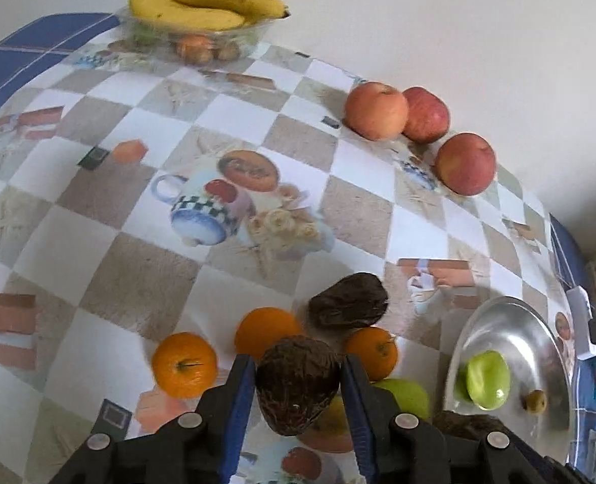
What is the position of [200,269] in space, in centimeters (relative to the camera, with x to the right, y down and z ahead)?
(-6.5, 1.7, 20.1)

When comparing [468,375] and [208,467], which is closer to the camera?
[208,467]

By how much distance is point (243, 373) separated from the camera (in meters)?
0.10

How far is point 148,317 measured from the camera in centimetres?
17.2

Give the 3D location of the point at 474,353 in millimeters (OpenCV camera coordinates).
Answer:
(164, 98, 239)

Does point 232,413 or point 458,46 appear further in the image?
point 458,46

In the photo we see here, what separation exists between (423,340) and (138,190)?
0.26 meters

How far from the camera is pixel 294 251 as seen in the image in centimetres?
23.1

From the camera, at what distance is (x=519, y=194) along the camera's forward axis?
0.43 metres

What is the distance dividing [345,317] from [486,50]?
1.419 feet

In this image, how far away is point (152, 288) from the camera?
183 millimetres

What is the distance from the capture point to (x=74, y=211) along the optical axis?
0.19 m

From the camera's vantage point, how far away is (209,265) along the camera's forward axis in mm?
204

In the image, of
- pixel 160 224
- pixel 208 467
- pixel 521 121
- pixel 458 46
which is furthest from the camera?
pixel 521 121

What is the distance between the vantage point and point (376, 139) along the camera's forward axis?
1.097 feet

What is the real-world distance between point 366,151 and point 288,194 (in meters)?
0.12

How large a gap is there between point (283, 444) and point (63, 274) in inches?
7.14

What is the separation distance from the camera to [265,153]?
0.27 meters

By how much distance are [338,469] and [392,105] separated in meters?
0.33

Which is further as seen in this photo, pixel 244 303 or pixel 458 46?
pixel 458 46

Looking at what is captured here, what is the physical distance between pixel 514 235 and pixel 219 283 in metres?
0.40

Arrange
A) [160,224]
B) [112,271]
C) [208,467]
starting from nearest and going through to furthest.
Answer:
[208,467], [112,271], [160,224]

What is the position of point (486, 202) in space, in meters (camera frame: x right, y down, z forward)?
(0.266, -0.064, 0.383)
